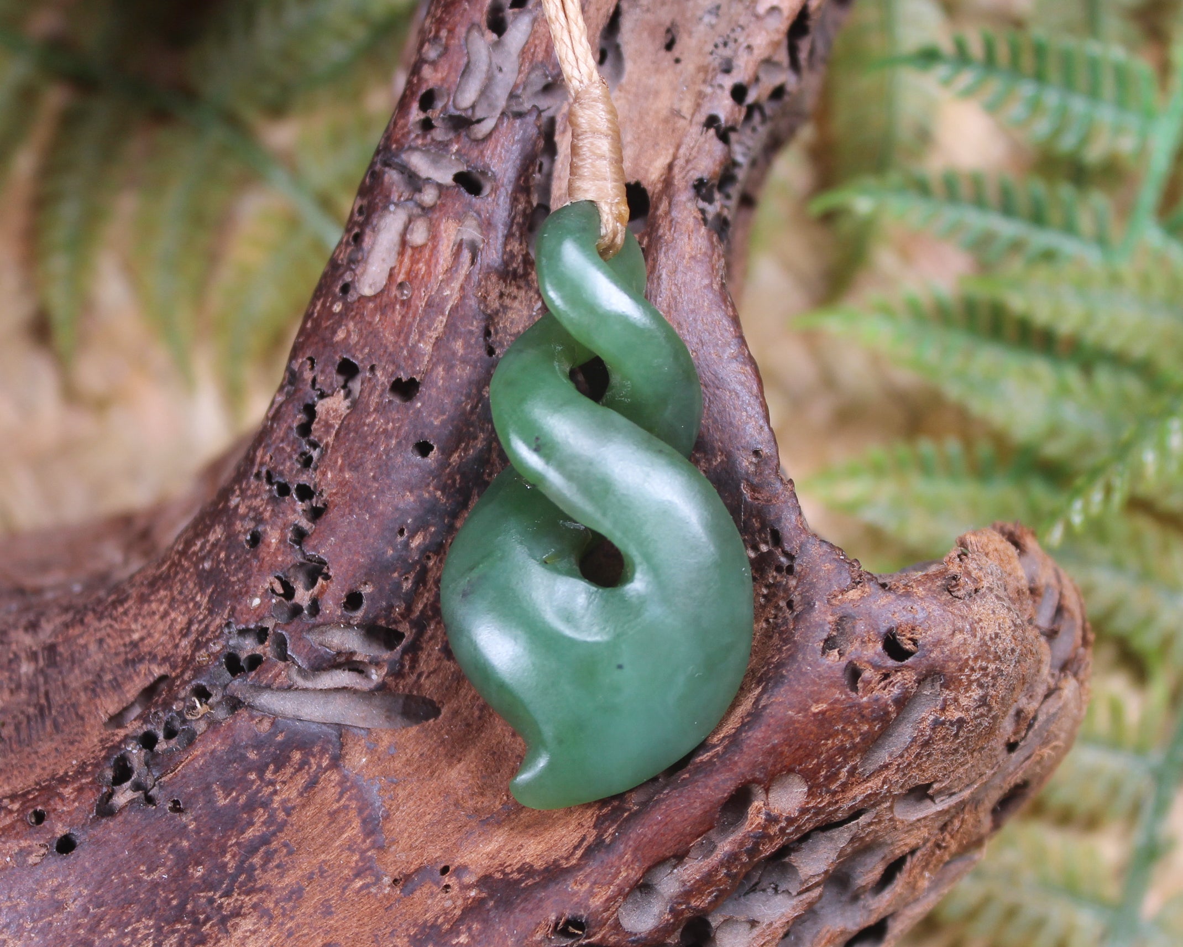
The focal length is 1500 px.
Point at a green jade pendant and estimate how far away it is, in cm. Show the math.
Position in the image: (577, 495)
Edges: (587, 201), (601, 793)
Apparent size = √((601 - 587)² + (793 - 201)²) = 592 px
Real size ≈ 4.9 cm
Depth = focal length · real size / apparent size = 1500 · 4.9 / 592 = 12.4 cm
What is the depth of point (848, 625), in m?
0.128
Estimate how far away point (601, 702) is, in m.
0.123
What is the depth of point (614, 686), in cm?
12.3
